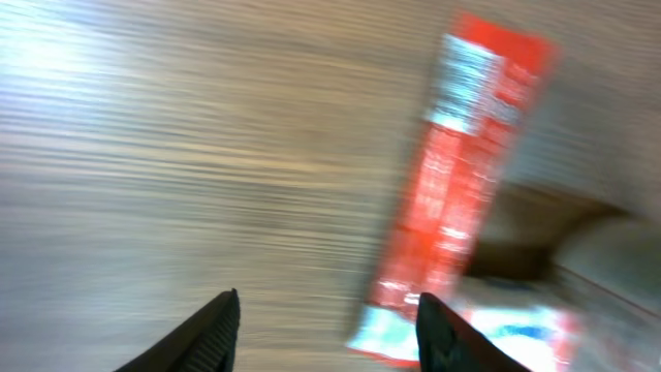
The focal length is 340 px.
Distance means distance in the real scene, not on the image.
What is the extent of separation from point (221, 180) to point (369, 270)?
7.7cm

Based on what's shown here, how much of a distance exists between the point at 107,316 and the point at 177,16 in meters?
0.129

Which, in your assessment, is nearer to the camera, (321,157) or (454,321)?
(454,321)

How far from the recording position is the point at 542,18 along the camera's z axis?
13.1 cm

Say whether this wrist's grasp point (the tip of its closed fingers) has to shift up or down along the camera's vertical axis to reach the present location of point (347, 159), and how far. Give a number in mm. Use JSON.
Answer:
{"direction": "up", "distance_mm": 45}

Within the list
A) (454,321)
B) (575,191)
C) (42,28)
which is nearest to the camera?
(454,321)

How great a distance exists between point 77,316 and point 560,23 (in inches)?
9.29

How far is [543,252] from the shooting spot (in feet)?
0.533

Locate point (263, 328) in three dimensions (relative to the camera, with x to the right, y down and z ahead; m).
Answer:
(-0.030, 0.067, 0.157)

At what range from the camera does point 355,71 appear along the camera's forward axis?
12.9cm

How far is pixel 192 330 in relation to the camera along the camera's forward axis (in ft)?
0.226

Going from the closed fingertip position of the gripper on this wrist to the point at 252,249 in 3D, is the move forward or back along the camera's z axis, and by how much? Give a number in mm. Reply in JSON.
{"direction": "forward", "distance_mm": 50}

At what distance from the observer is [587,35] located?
135 mm

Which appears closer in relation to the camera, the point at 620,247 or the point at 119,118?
the point at 119,118

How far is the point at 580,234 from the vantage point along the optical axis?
161 mm

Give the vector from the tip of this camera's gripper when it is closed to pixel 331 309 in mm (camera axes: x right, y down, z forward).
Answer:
(2, 24, 63)

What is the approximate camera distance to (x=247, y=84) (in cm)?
12.6

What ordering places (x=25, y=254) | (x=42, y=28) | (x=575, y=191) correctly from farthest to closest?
1. (x=575, y=191)
2. (x=25, y=254)
3. (x=42, y=28)

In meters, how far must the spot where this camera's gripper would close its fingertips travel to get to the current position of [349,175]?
0.061

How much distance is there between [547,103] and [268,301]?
0.491 feet

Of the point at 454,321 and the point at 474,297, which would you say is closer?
the point at 454,321

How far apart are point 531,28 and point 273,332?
0.563ft

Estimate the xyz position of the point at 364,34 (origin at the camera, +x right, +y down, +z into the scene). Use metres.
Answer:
(0.014, -0.057, 0.125)

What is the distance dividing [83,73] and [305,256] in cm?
11.0

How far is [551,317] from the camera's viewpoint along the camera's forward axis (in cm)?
15.0

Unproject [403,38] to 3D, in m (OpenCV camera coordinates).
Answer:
(0.029, -0.056, 0.127)

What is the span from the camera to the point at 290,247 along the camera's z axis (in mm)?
147
